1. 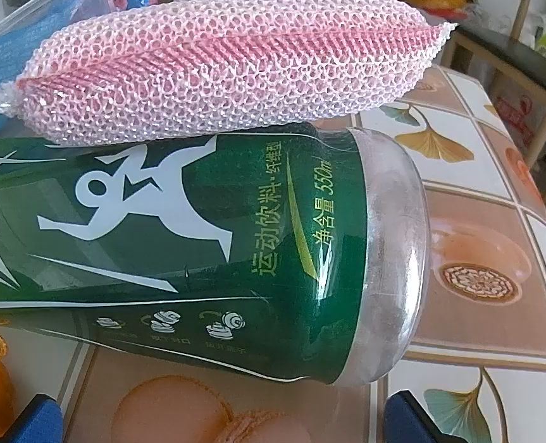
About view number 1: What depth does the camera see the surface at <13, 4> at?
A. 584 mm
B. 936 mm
B
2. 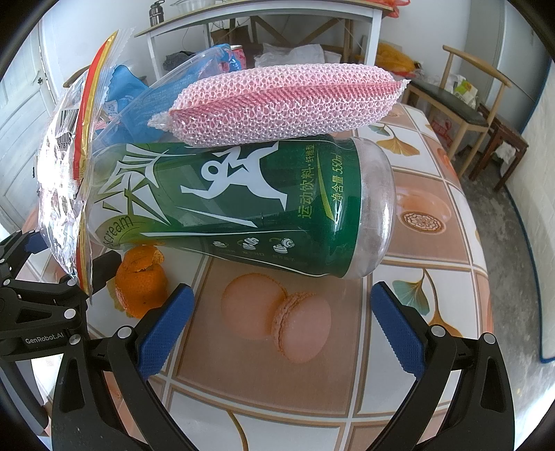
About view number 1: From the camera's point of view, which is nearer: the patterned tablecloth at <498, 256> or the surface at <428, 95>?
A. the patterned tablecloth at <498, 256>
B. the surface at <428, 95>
A
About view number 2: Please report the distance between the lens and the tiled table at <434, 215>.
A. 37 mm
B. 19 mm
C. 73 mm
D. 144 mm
D
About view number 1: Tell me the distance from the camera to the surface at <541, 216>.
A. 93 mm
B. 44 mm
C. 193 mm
C
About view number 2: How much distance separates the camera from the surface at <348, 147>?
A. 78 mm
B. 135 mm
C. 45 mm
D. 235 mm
A
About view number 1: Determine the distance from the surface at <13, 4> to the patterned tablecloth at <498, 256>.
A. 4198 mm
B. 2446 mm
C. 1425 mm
C
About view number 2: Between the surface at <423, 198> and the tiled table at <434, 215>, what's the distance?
19 mm.
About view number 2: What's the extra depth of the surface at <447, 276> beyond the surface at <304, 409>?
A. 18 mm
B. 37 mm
B
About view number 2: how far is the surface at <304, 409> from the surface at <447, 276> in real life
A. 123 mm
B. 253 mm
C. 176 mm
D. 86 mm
A
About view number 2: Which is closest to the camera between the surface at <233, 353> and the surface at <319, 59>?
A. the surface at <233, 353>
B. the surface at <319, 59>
A
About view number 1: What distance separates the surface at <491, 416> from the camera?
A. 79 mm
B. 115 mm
B
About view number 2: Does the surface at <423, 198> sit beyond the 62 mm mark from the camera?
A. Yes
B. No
A
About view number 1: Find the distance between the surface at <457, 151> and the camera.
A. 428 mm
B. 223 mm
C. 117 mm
B
